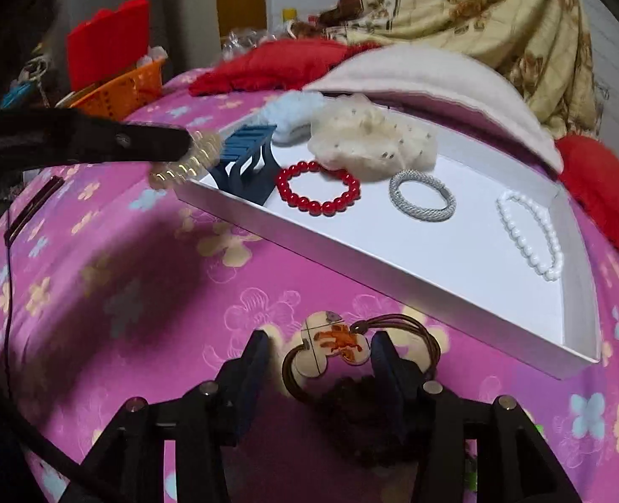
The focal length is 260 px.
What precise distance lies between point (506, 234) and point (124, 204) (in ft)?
1.149

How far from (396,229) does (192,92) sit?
57.8 cm

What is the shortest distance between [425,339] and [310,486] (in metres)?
0.093

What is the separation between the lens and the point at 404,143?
0.200 meters

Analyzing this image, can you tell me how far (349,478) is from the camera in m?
0.079

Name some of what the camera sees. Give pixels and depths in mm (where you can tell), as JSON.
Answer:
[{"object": "pink floral bedspread", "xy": [154, 311], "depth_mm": 135}, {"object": "flower-shaped hair tie", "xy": [329, 346]}, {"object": "braided silver band", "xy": [422, 197]}]

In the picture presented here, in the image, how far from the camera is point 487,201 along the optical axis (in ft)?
0.650

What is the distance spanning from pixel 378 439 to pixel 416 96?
15.73 inches

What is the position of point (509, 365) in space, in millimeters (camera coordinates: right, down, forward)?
(114, 62, 105)

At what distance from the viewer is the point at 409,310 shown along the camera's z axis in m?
0.133

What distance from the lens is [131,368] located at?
0.111m

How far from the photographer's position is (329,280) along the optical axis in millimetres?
148

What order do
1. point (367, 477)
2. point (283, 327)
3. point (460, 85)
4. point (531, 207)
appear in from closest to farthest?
point (367, 477) < point (283, 327) < point (531, 207) < point (460, 85)

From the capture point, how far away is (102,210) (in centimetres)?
20.8

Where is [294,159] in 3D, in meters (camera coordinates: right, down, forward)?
(-0.014, -0.087, 0.234)

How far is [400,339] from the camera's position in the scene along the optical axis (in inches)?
4.81

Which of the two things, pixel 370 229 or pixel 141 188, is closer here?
pixel 370 229

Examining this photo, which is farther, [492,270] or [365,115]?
[365,115]
